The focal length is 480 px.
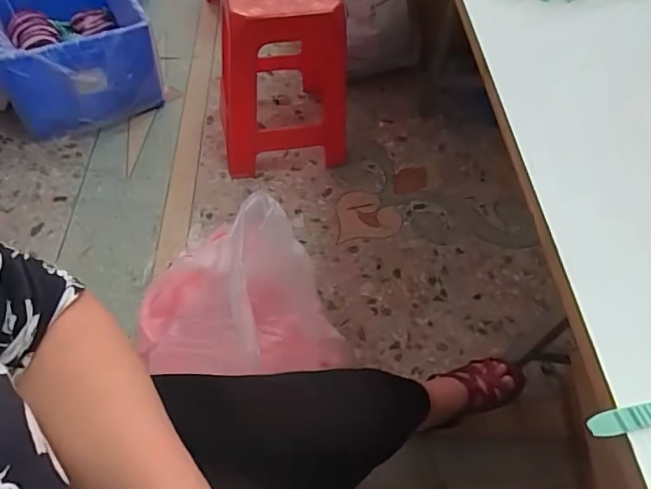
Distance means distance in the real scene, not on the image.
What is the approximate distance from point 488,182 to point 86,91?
46.10 inches

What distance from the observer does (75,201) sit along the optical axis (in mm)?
1254

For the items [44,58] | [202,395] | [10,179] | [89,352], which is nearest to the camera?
[89,352]

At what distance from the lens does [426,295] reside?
3.924 feet

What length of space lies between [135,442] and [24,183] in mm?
1246

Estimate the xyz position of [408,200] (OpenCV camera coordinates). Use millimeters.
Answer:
(231, -125, 1372)

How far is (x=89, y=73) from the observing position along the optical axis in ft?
3.956

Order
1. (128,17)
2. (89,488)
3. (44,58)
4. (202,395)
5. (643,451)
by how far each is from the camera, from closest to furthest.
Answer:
(89,488), (643,451), (202,395), (44,58), (128,17)

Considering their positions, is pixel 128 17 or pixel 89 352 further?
pixel 128 17

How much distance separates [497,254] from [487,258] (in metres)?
0.029

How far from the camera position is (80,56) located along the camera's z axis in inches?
48.22

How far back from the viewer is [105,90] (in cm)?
126.6

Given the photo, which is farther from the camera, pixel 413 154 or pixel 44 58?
pixel 413 154

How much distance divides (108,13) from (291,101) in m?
0.675

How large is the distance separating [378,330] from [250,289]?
1.331ft

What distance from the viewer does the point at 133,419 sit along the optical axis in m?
0.301

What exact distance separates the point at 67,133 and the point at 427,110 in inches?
44.71

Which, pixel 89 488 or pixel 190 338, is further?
pixel 190 338

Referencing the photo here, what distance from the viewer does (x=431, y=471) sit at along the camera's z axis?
97.2 cm

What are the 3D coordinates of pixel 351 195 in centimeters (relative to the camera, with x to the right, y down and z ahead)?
(7.0, -13.9, 136.2)

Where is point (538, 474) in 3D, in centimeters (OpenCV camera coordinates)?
(40.9, 44.3, 99.5)

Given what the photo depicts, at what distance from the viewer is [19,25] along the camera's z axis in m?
1.398

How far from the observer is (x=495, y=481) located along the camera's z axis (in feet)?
3.244
